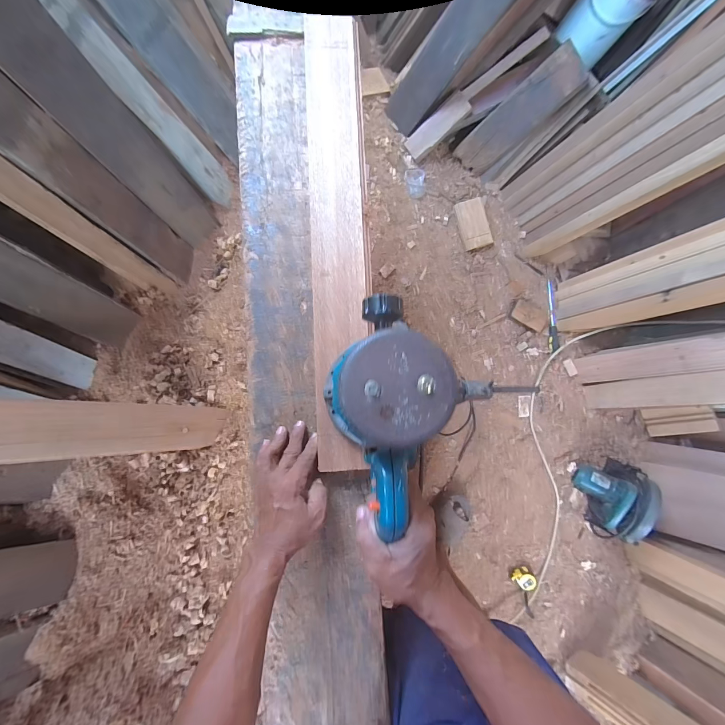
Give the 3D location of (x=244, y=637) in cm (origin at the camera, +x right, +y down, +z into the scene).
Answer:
(-12.0, 28.1, 33.1)

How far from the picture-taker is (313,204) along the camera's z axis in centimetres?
49.7

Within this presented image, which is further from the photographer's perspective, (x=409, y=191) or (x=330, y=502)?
(x=409, y=191)

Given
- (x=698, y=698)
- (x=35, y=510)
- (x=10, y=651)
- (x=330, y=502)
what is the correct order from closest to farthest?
(x=330, y=502) → (x=10, y=651) → (x=35, y=510) → (x=698, y=698)

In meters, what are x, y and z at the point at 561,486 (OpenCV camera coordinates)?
(0.684, 0.426, 1.116)

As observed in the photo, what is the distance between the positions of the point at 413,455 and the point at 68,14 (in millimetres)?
986

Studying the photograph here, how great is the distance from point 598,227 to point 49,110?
1.43 metres

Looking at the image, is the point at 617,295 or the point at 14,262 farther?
the point at 617,295

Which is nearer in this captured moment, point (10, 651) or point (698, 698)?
point (10, 651)

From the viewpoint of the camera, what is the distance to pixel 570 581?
3.634ft

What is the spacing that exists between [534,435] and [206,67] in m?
1.47

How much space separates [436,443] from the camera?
1.14 m

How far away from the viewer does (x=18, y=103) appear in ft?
1.81

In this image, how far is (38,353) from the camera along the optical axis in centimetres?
67.2

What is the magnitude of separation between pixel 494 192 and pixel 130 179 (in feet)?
3.67

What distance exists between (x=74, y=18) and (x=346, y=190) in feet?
2.11

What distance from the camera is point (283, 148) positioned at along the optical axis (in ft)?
1.79

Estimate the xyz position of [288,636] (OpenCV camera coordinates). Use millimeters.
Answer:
(-104, 386, 457)

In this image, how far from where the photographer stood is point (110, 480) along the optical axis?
2.457 feet

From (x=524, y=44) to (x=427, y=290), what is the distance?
2.484 feet

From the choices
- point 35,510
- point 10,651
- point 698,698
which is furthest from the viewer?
point 698,698

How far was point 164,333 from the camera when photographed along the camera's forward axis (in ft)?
2.95

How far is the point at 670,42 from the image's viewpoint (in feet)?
2.89
